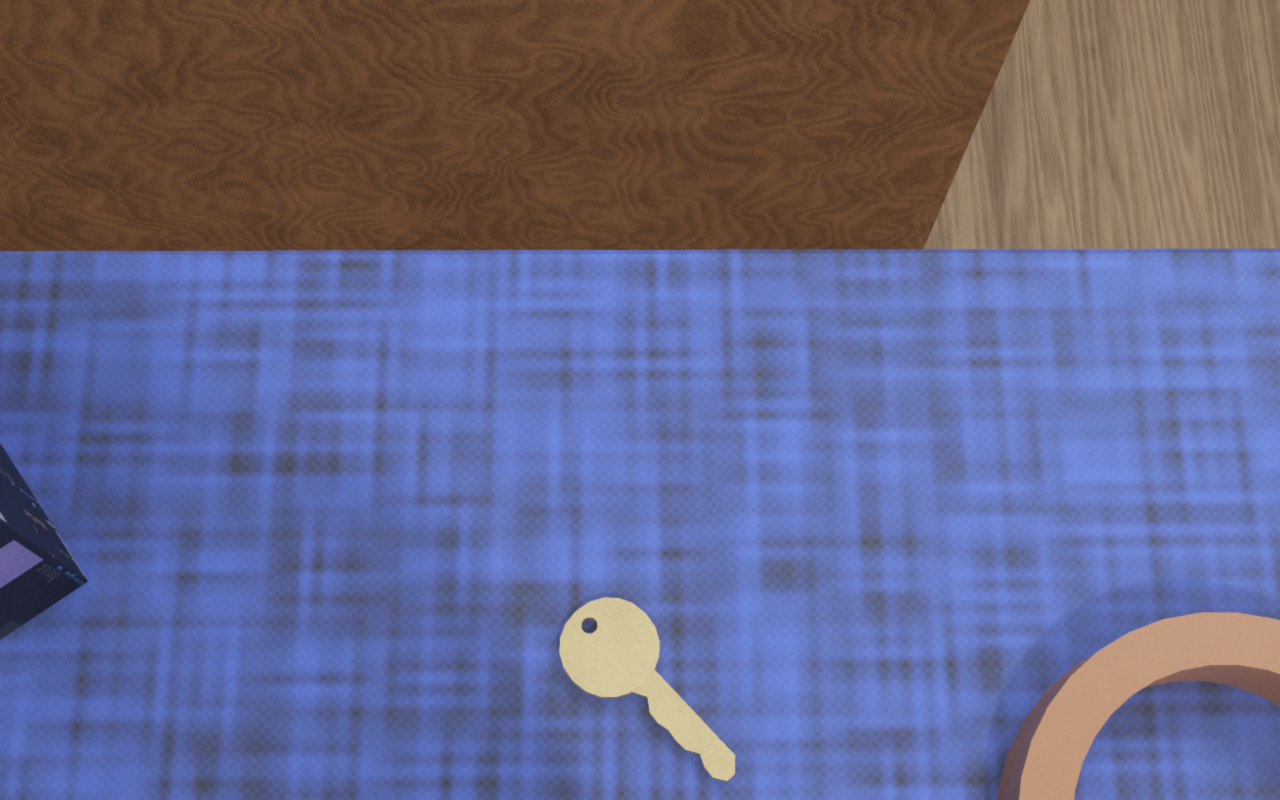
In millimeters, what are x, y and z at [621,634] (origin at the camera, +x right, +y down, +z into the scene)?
(-4, 57, 403)

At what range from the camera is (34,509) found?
403 mm

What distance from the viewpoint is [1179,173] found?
141.3 cm

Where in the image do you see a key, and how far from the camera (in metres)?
(631, 670), 0.401 metres

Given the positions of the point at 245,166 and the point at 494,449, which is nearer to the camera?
the point at 494,449

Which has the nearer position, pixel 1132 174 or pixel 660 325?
pixel 660 325

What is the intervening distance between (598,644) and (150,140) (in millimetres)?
850

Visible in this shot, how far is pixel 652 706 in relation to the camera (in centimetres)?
39.9

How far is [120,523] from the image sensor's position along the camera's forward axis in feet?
1.36

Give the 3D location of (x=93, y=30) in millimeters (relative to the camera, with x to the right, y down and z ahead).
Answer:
(-331, -224, 1012)

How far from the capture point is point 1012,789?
15.00 inches

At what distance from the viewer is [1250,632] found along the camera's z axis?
1.262ft

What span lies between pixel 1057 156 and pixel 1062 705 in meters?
1.10

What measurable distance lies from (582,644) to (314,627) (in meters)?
0.07

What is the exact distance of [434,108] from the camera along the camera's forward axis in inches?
43.66

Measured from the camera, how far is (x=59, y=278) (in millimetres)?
435

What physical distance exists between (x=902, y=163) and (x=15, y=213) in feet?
2.18

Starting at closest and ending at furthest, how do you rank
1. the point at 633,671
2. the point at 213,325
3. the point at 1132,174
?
the point at 633,671, the point at 213,325, the point at 1132,174
